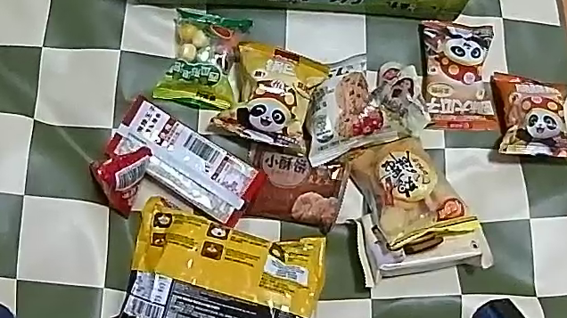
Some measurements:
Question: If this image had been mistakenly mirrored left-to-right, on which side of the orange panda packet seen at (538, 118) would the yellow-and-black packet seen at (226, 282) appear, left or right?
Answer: right

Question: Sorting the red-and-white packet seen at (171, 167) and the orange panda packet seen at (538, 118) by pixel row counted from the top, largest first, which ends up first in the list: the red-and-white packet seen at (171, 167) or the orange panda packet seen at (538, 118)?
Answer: the red-and-white packet

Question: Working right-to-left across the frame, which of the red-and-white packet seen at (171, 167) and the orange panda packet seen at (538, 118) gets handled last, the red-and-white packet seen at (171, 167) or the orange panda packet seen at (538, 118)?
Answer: the red-and-white packet

